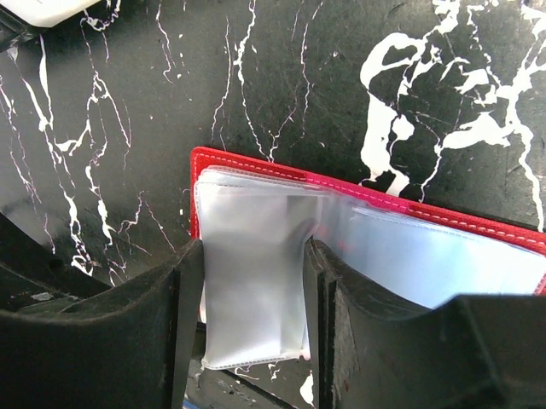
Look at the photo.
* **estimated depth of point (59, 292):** 13.2 cm
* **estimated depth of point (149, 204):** 19.8 cm
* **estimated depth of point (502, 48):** 9.9 cm
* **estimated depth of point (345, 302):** 7.7 cm
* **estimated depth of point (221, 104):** 14.9 cm
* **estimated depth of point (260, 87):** 13.8 cm
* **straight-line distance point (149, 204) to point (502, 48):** 17.9 cm
